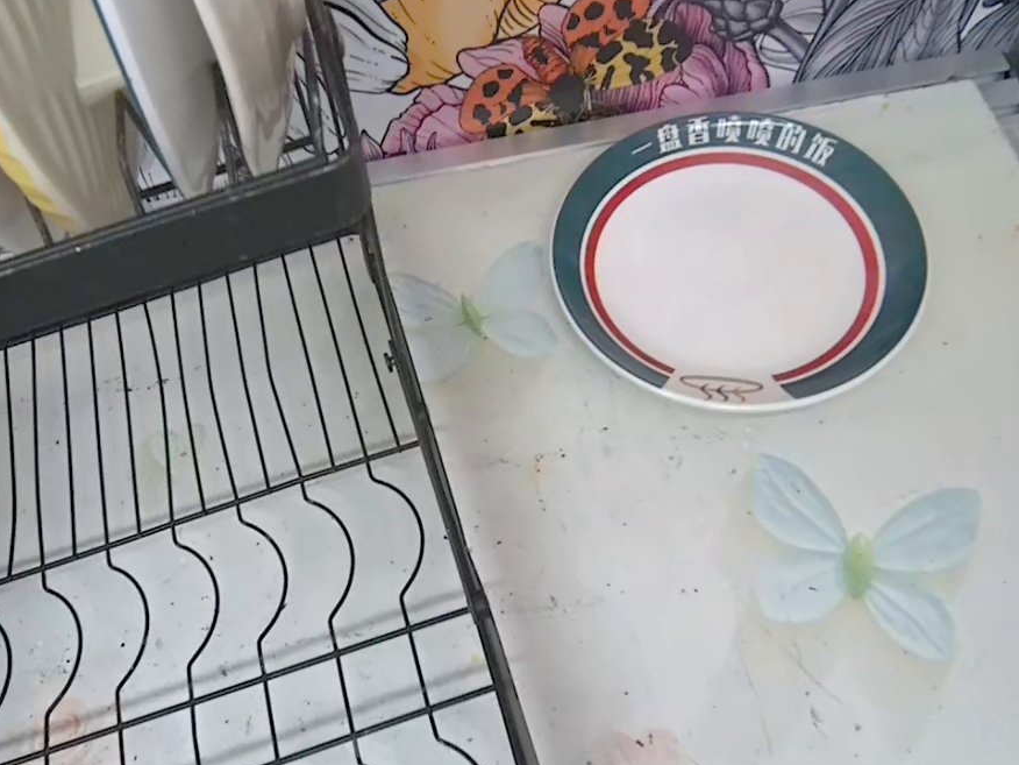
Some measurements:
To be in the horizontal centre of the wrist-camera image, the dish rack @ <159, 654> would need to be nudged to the right.
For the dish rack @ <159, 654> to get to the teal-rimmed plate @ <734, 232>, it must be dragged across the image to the right.
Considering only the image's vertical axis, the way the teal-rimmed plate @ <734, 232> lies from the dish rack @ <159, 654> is up.
